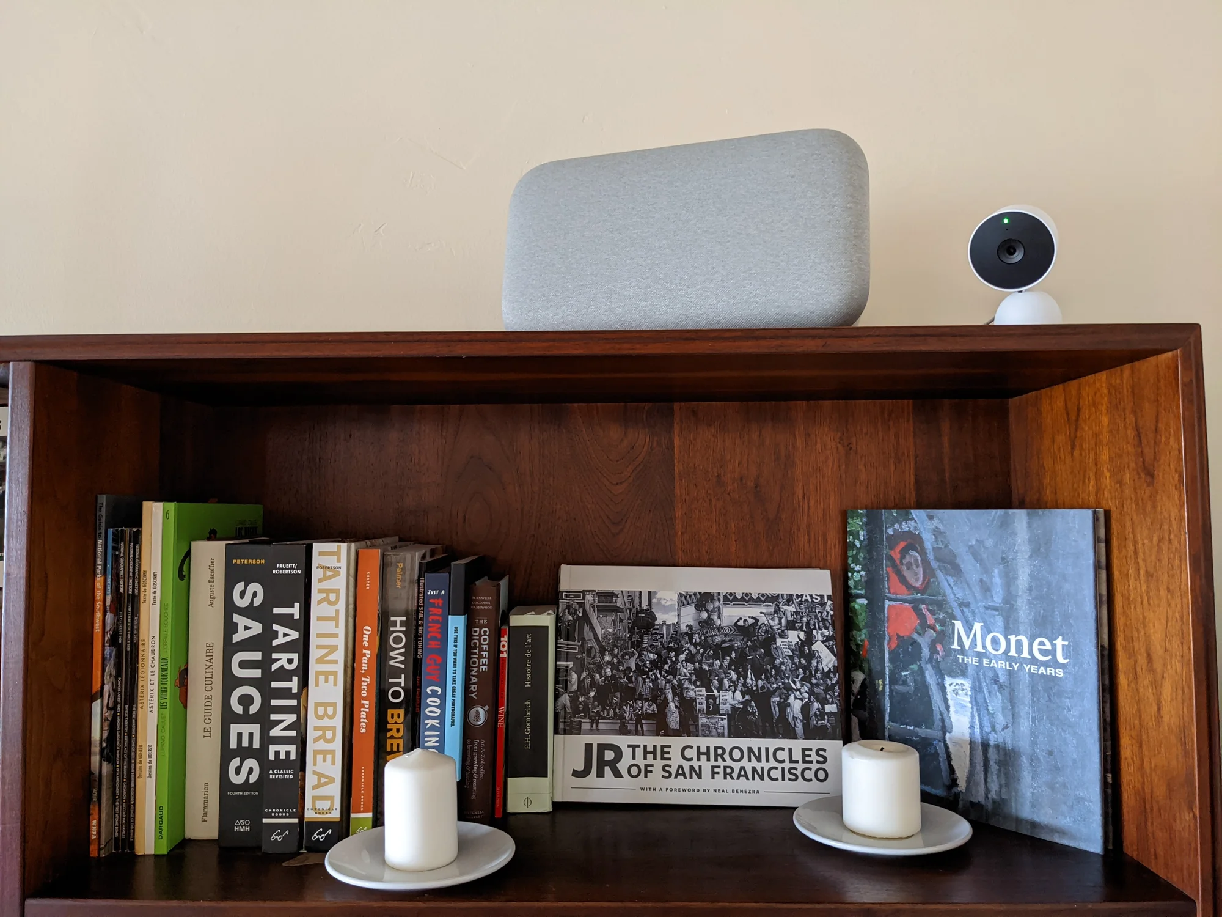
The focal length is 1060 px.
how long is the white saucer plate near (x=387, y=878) 144mm, roughly.
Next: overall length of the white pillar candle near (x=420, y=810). 94mm or so.
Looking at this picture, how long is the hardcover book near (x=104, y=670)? I'd put the hardcover book near (x=104, y=670) at 291mm.
